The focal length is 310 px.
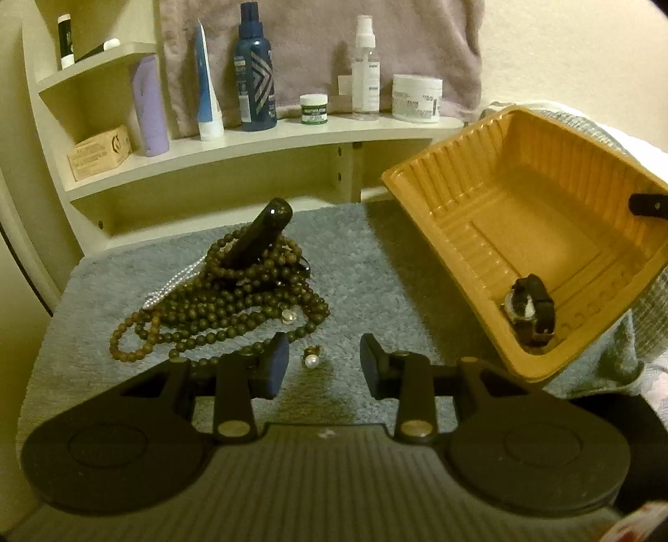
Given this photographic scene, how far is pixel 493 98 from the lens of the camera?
0.440 meters

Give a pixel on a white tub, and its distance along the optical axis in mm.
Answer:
[418,98], 317 mm

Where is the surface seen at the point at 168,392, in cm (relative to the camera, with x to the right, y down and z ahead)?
(-4.1, 3.3, 6.8)

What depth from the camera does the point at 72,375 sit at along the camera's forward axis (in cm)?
18.0

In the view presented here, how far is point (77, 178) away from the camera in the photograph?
10.28 inches

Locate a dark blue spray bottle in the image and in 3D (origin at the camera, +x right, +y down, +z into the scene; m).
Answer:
[257,71], at (-0.071, -0.201, 0.273)

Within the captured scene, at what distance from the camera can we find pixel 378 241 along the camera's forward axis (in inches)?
12.15

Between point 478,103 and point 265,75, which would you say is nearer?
point 265,75

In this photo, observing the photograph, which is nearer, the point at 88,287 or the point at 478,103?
the point at 88,287

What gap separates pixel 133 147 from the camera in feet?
1.041

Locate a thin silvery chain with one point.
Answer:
[175, 284]

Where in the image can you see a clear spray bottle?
(365,71)

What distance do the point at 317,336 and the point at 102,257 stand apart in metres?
0.277

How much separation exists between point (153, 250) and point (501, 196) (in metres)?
0.401

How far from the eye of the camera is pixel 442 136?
0.328m

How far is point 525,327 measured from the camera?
193 millimetres

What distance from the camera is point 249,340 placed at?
0.713 ft

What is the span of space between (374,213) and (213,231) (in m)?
0.182

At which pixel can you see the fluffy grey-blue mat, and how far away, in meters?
(376, 267), 0.278 meters

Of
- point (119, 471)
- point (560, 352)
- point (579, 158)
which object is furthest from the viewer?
point (579, 158)

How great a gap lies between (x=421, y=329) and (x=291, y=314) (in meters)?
0.097

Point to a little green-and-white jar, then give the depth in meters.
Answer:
(314, 109), 0.316 meters

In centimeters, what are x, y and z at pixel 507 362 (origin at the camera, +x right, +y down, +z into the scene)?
(10.5, 5.7, 15.1)
